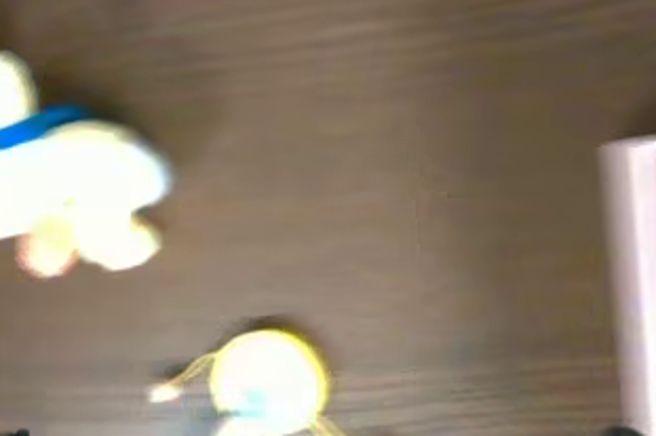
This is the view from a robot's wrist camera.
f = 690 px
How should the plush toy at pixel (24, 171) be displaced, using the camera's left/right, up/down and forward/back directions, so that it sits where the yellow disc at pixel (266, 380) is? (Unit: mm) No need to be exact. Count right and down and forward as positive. 106, 97, 21
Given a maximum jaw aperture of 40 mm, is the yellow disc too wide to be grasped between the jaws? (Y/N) Y.
